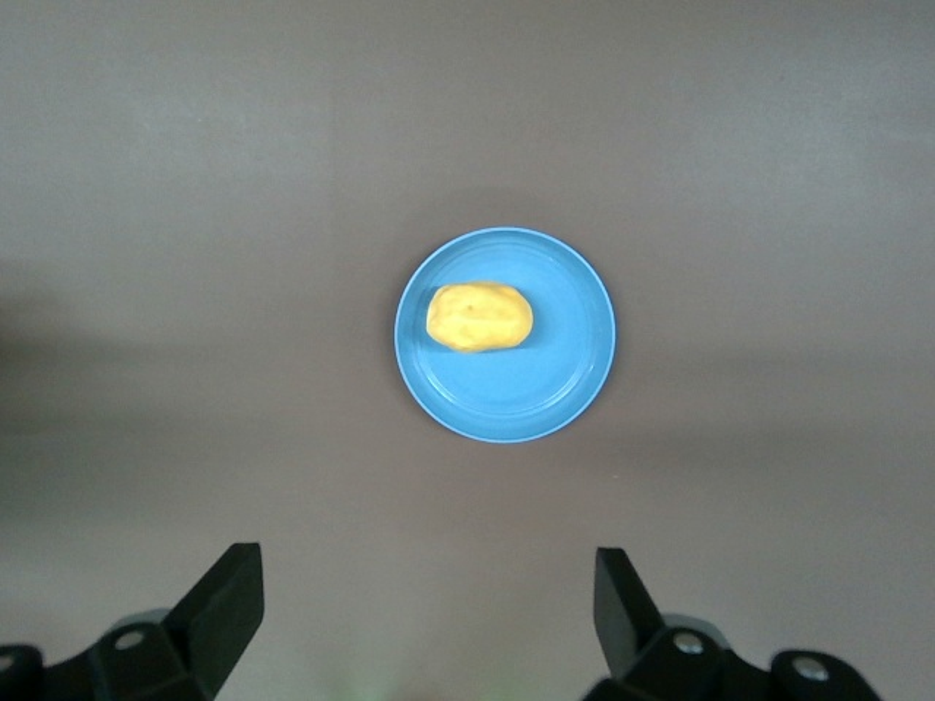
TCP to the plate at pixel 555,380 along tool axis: 14.8 inches
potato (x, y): 478,316
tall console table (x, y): Tall console table not found
